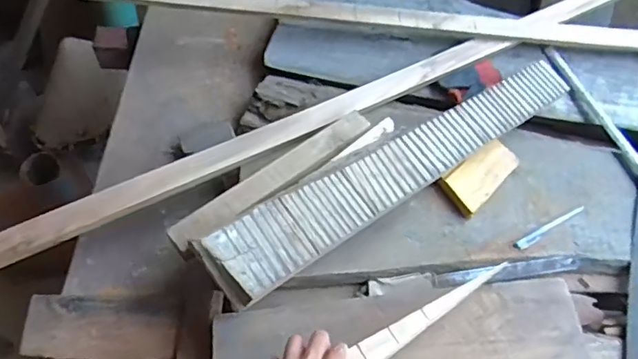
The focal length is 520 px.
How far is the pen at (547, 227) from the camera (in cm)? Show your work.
Opposite edges: (516, 248), (582, 206)
Real size across the view ≈ 11.0 cm
Apparent size = sqrt((582 - 516)^2 + (248 - 206)^2) = 78 px
Depth = focal length * real size / apparent size = 520 * 11.0 / 78 = 73.3 cm
